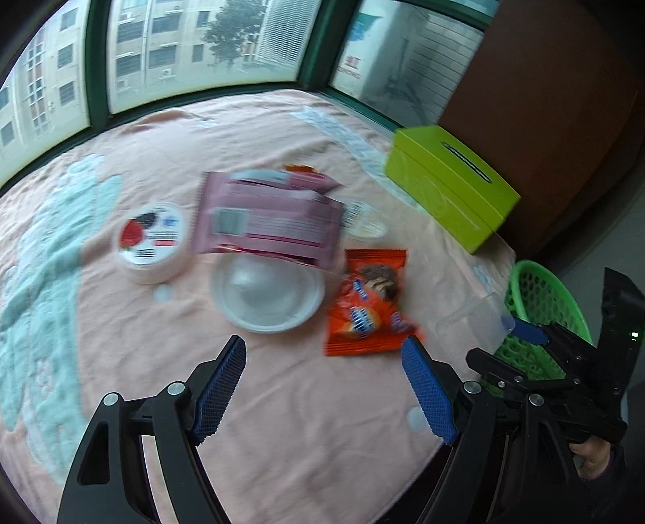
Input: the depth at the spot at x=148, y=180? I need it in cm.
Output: Depth: 25.9 cm.
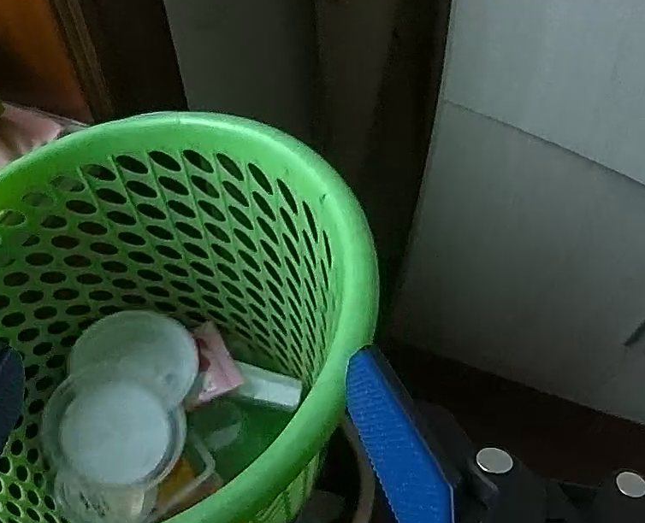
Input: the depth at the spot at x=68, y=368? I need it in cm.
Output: Depth: 36.6 cm.
